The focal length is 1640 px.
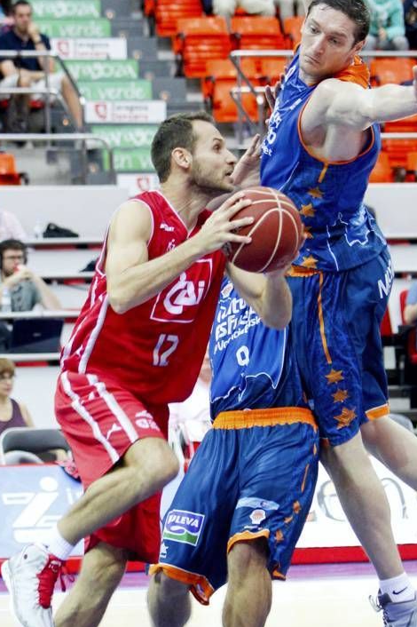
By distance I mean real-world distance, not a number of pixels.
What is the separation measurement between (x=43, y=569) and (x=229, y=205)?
1344 mm

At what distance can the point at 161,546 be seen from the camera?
5.57 metres

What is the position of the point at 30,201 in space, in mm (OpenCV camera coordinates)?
(-1595, -1006, 14651)

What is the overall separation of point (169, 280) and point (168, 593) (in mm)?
1170

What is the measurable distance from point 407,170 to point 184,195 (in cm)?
1083

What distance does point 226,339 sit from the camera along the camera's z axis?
580 cm

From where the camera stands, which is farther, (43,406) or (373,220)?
(43,406)

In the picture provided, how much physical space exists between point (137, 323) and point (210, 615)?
3.67 meters

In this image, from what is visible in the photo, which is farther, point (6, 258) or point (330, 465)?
point (6, 258)

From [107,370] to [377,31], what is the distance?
39.5ft

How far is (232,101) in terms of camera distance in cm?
1651

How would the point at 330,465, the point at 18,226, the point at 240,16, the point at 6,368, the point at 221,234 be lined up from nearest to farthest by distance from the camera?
the point at 221,234, the point at 330,465, the point at 6,368, the point at 18,226, the point at 240,16

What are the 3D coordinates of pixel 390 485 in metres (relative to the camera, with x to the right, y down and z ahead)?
(1.17, 1.10, 10.55)

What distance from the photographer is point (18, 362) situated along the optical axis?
40.7 ft

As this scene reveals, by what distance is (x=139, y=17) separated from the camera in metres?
18.4

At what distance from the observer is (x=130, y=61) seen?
57.7 ft

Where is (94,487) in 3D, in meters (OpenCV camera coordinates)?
(-0.37, 0.56, 5.29)

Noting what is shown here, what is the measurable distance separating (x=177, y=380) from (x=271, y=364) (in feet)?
1.07

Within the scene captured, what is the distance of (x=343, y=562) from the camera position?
1055 cm

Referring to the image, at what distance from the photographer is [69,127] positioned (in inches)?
625

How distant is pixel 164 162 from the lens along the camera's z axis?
18.3 feet

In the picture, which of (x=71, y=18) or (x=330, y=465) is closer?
(x=330, y=465)

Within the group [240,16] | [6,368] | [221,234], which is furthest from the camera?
[240,16]
